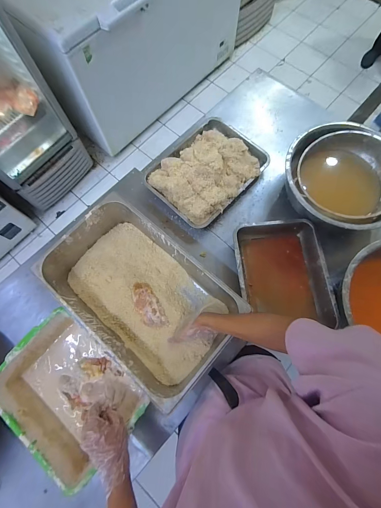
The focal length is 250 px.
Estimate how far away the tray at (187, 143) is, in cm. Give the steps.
Edges: (168, 207), (243, 135)
Real size ≈ 36.5 cm
Size in pixels = √((243 - 168)² + (207 - 135)²) = 104 px
Depth = focal length · real size / size in pixels = 250 · 36.5 / 104 = 87.7 cm
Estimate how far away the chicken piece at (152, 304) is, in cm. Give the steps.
Edges: (136, 282), (160, 327)
Real size ≈ 15.5 cm
Size in pixels = √((160 - 136)² + (327 - 282)²) = 51 px
Depth = focal length · real size / size in pixels = 250 · 15.5 / 51 = 76.0 cm
